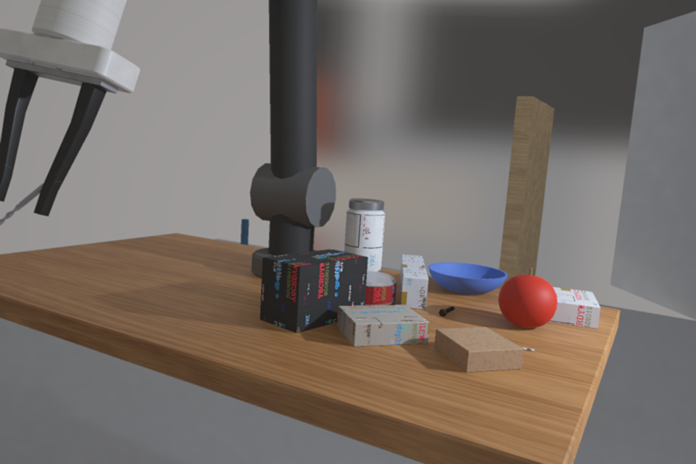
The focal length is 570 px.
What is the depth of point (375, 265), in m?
0.89
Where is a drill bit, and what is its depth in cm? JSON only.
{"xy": [22, 204], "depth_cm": 51.3}
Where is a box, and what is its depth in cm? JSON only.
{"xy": [413, 282], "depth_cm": 77.6}
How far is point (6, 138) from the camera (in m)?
0.53
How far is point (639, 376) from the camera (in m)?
3.21
